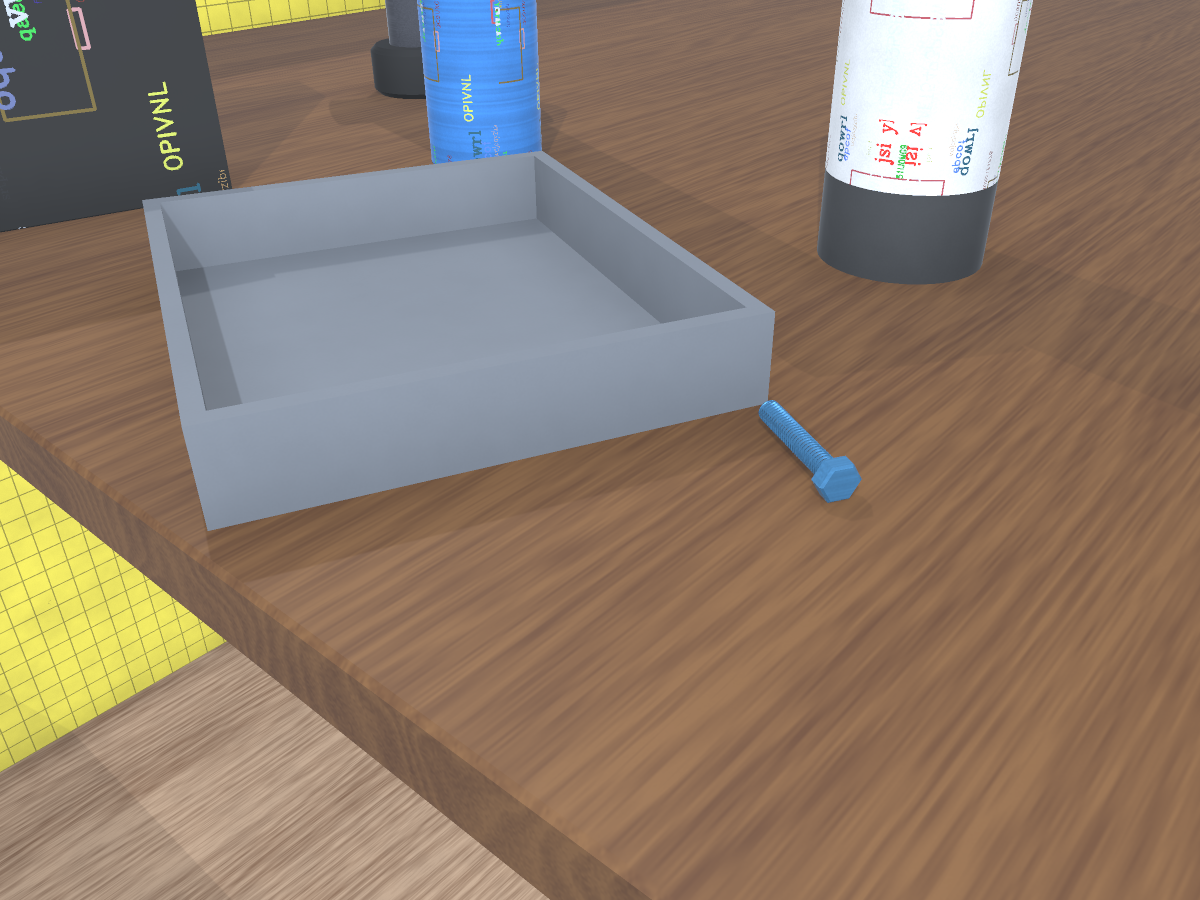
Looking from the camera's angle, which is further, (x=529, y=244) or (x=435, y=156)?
(x=435, y=156)

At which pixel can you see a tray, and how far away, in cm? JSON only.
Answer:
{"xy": [424, 304], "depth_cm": 43.7}

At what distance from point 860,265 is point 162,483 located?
0.997 ft

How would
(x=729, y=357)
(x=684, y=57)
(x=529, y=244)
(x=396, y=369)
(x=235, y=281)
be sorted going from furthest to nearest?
(x=684, y=57) → (x=529, y=244) → (x=235, y=281) → (x=396, y=369) → (x=729, y=357)

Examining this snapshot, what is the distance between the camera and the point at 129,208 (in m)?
0.556

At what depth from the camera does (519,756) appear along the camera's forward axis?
22.8 cm

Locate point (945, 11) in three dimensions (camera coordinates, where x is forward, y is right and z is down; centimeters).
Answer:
(40.1, 13.4, -17.0)

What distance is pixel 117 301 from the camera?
0.450 m

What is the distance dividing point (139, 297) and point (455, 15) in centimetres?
22.9

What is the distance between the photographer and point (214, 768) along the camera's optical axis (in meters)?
1.131

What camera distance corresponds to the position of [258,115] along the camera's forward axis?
740 millimetres

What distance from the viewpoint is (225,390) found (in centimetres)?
37.1

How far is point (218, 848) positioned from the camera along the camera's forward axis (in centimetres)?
104.2

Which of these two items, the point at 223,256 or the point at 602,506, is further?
the point at 223,256

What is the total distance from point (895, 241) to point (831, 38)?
2.026ft

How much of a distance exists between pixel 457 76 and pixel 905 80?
25.8cm

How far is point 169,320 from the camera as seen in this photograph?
34.6cm

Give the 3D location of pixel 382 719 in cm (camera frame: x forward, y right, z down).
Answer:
(25.1, -5.3, 6.5)
